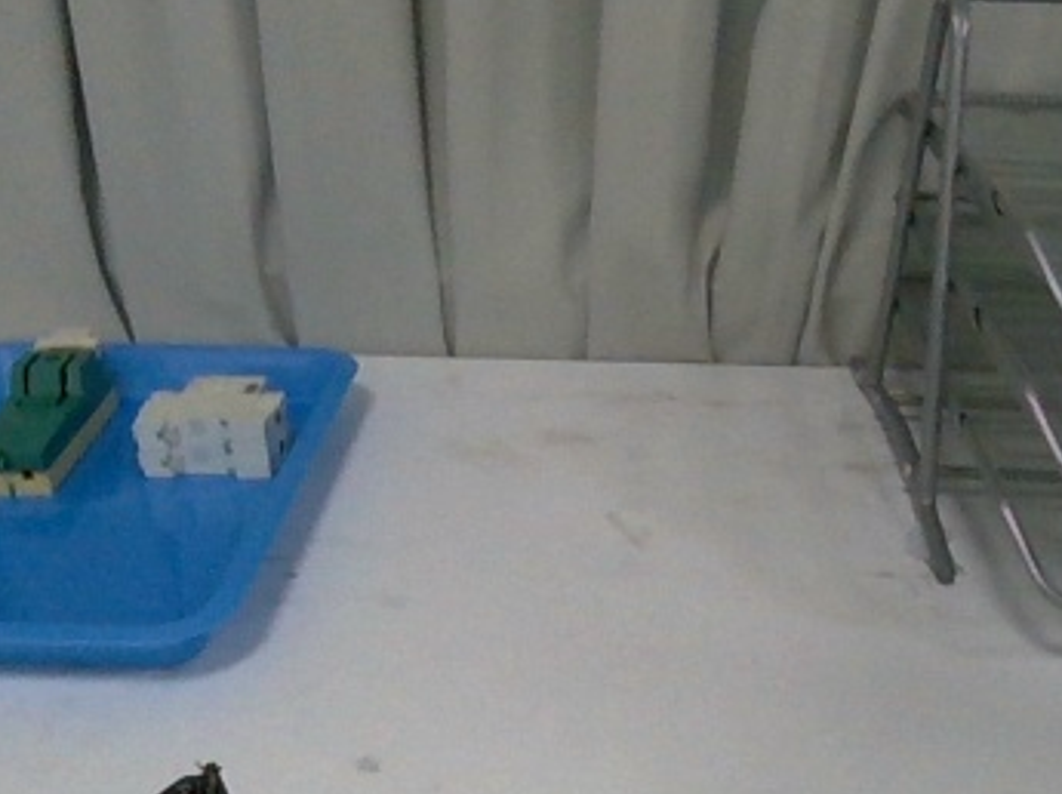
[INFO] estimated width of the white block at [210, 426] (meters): 0.084
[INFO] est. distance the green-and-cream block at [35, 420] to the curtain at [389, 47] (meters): 0.296
